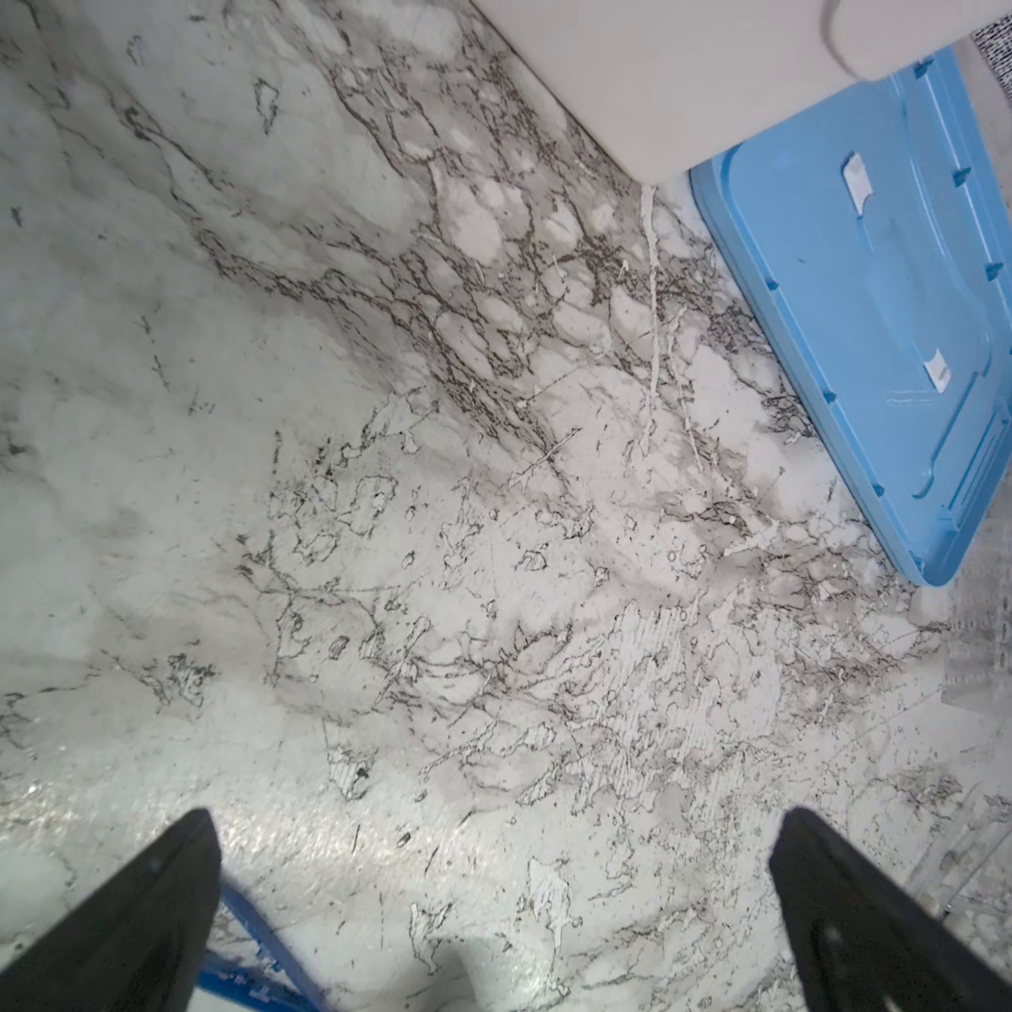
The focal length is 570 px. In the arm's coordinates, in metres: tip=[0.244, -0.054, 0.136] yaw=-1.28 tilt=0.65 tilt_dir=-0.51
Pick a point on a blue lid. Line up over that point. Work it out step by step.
Blue lid: pixel (889, 297)
Going straight down, the gripper lands at: (316, 657)
Gap right in the image ≈ 0.360 m
Gap up in the image ≈ 0.175 m
Image right, in the arm's axes = (cos(yaw), sin(yaw)) = (cos(-1.28), sin(-1.28)) = (0.287, -0.958)
Image up, in the arm's axes = (-sin(yaw), cos(yaw)) = (0.958, 0.287)
Move = gap right × image right + gap up × image up = 0.360 × (0.287, -0.958) + 0.175 × (0.958, 0.287) = (0.271, -0.295) m
New position = tip + move = (0.244, -0.054) + (0.271, -0.295) = (0.515, -0.349) m
Distance to move = √(0.271² + (-0.295)²) = 0.401 m
Already lined up (within 0.02 m)? 0.401 ≥ 0.02, so no
